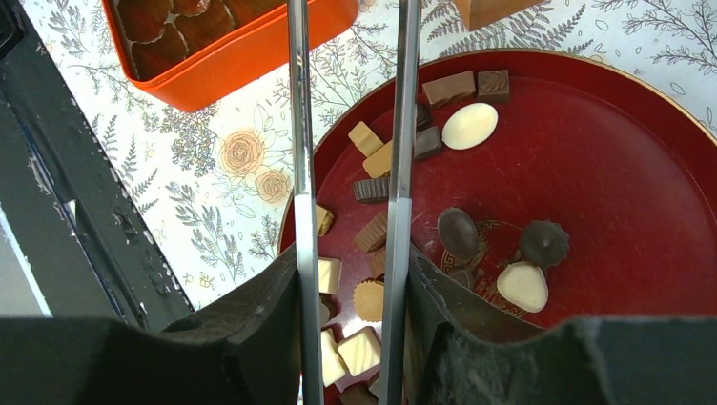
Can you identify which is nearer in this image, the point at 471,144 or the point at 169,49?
the point at 471,144

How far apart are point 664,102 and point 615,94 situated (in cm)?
2.8

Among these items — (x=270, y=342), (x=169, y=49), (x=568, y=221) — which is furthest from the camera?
(x=169, y=49)

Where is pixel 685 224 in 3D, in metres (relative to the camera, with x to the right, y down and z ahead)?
(0.210, 0.014, 0.264)

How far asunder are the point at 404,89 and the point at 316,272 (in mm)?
55

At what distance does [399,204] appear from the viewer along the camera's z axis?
0.108 m

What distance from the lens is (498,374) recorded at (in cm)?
4.9

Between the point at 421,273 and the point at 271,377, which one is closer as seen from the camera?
the point at 271,377

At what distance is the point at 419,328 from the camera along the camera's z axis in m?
0.091

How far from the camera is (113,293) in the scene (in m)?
0.355

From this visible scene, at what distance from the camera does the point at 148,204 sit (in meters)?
0.360

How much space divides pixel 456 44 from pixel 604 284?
20.0 centimetres

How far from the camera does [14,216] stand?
15.32 inches

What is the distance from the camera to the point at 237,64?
32.2cm

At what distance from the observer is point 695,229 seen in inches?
10.33

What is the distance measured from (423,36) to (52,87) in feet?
1.192

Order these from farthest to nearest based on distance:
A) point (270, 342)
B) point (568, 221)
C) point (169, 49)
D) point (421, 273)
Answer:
point (169, 49)
point (568, 221)
point (421, 273)
point (270, 342)

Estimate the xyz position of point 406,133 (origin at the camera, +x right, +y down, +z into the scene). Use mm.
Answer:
(13, -18, 110)

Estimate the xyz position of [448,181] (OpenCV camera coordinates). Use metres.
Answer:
(0.065, -0.015, 0.299)

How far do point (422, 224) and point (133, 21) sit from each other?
0.287 metres

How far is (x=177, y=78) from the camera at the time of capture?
30.9 centimetres

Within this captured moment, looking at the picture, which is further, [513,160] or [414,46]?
[513,160]

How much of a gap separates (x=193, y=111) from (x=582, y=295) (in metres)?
0.336
